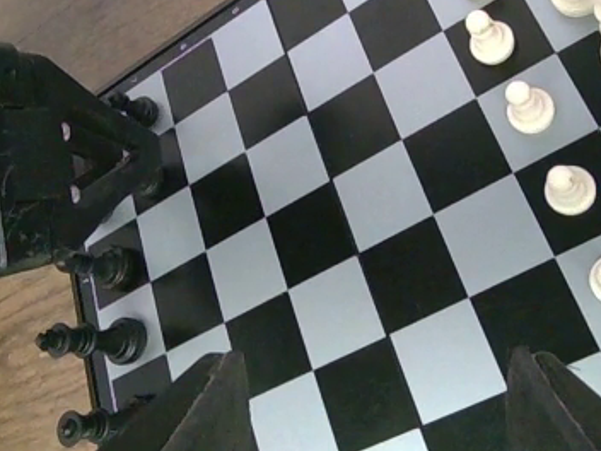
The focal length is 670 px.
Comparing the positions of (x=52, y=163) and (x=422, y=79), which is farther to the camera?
(x=422, y=79)

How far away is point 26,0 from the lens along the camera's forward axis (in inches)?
16.43

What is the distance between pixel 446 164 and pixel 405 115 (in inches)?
1.03

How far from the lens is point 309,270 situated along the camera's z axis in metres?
0.257

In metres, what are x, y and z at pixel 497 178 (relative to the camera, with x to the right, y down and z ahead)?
(0.068, -0.016, 0.223)

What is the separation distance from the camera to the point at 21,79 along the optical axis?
0.195m

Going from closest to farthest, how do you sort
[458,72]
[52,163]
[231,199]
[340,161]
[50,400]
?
[52,163], [458,72], [340,161], [231,199], [50,400]

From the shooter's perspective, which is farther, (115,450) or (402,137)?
(402,137)

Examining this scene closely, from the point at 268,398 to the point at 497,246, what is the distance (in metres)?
0.103

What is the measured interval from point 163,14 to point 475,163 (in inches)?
7.97

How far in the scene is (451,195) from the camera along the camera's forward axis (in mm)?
231

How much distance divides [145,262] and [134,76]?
9.4 centimetres

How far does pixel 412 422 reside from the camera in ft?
0.743

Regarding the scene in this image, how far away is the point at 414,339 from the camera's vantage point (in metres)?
0.231

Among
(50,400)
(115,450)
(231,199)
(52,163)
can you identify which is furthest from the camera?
(50,400)

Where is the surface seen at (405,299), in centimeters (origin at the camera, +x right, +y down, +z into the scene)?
(3.7, 2.6, 23.4)

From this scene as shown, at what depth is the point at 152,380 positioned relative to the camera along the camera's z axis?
0.288 m

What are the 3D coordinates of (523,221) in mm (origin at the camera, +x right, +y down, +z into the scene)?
(74, -1, 216)

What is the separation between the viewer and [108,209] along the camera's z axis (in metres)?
0.248

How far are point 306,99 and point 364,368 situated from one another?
0.355ft

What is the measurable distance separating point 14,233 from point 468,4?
0.171 m

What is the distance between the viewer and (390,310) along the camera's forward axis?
0.237 meters

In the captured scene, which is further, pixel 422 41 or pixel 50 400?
pixel 50 400
